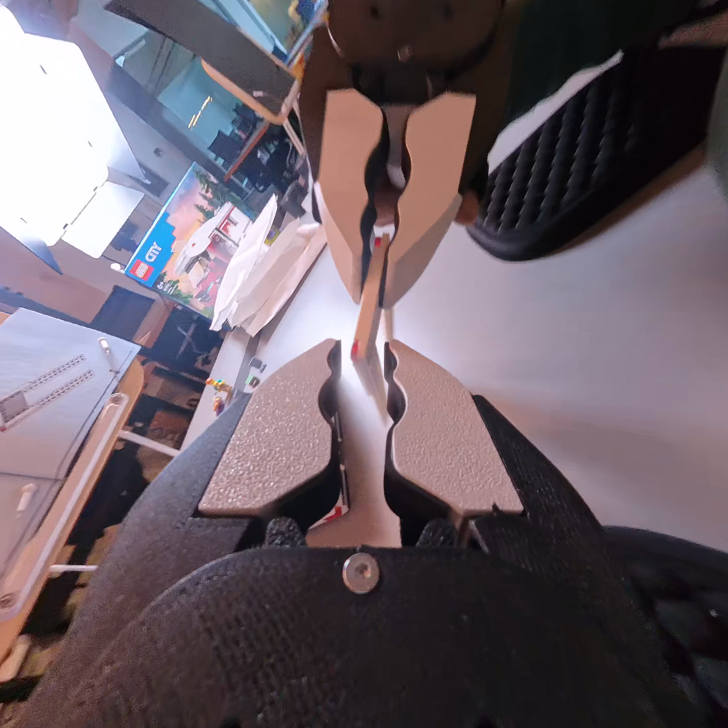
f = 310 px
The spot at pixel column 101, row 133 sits 55.0 centimeters from the camera.
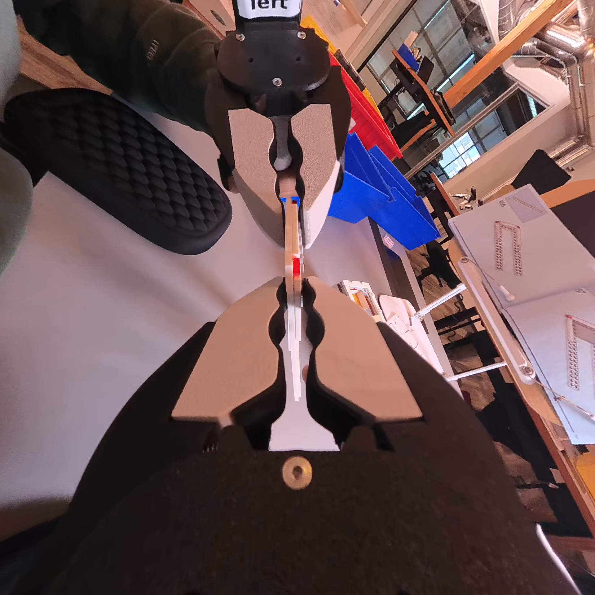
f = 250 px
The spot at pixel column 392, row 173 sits 82.0 centimeters from the camera.
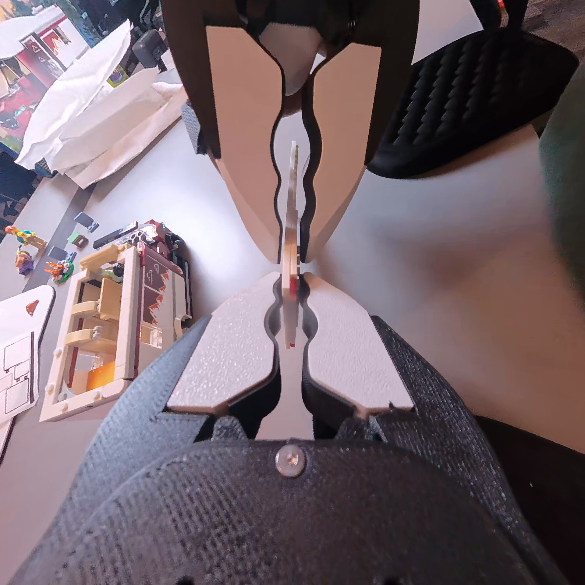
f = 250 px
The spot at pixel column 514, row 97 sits 19.7 centimeters from the camera.
